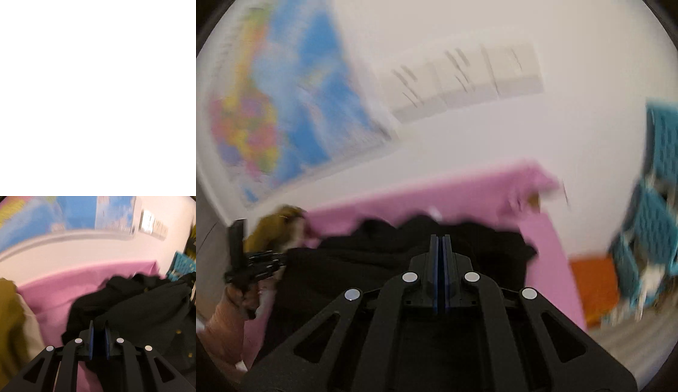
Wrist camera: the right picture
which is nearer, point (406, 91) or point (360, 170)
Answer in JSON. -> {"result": "point (406, 91)"}
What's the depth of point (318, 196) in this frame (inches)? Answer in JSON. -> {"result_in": 16.9}
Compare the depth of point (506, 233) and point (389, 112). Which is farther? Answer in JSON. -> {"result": "point (389, 112)"}
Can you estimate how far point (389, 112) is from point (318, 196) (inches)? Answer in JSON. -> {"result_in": 12.3}
